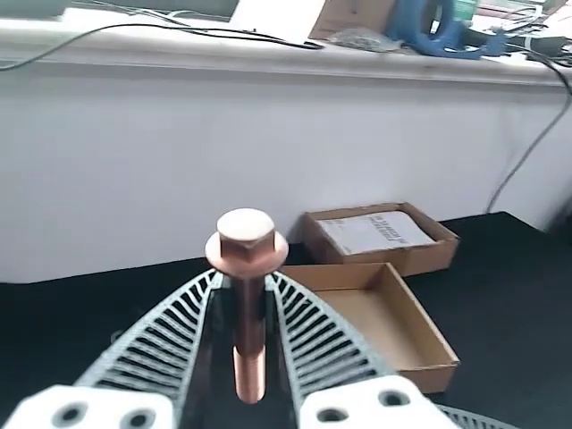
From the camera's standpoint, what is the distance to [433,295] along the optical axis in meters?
0.548

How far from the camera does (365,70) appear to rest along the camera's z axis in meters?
0.534

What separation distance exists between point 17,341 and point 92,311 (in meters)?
0.070

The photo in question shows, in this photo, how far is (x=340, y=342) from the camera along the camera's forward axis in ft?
0.303

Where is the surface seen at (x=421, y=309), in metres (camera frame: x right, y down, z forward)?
(0.159, 0.112, 0.453)

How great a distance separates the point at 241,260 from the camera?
112mm

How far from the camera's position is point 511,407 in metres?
0.402

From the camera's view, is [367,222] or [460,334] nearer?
[460,334]

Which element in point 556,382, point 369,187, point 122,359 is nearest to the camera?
point 122,359

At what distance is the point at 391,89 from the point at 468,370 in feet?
1.223

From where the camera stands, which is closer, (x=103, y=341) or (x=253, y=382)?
(x=253, y=382)

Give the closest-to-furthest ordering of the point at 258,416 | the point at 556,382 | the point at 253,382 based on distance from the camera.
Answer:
the point at 253,382 < the point at 258,416 < the point at 556,382

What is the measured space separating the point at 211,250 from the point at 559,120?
886 mm

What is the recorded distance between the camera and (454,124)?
66.6cm

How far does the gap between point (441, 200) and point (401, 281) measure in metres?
0.313

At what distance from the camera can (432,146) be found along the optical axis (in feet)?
2.189

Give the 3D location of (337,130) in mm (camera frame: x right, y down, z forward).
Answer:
(84, -110, 572)

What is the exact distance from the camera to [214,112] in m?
0.479

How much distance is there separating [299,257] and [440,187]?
1.015 ft

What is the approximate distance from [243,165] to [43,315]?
0.914 feet

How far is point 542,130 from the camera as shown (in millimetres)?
776

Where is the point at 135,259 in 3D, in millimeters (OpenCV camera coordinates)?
(-183, 65, 523)

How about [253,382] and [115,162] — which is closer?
[253,382]
